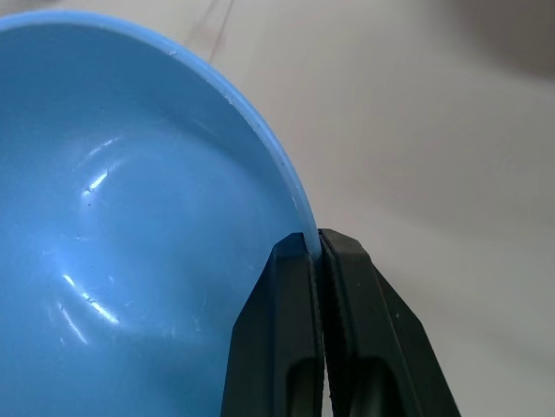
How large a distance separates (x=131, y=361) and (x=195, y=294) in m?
0.038

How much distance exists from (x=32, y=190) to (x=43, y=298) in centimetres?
4.2

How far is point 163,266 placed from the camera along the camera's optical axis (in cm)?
13.7

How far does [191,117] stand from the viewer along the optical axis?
0.351ft

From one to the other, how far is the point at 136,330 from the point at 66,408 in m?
0.036

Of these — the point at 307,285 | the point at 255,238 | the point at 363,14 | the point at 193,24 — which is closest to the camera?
the point at 307,285

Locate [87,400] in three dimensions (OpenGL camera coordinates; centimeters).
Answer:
(-7.1, -7.2, -13.6)

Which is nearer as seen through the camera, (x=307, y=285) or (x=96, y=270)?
(x=307, y=285)

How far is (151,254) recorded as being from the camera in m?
0.138

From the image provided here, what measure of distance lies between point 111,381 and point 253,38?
0.215 meters

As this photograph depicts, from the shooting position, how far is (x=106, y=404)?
0.444 ft

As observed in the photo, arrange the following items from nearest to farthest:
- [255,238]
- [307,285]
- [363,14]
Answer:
[307,285] < [255,238] < [363,14]

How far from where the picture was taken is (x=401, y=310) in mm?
67

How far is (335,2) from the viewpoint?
21.2 centimetres

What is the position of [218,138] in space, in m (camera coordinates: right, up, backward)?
(-0.017, 0.020, -0.108)

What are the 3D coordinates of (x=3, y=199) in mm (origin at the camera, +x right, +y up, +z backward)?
(-99, 3, -131)

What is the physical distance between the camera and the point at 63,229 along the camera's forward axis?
141 mm

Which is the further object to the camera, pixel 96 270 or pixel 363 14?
pixel 363 14

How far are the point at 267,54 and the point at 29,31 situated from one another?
6.89 inches

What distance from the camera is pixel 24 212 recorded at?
13.6 centimetres

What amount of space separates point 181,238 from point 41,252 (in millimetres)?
58

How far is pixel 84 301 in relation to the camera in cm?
14.4

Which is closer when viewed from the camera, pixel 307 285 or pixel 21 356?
pixel 307 285
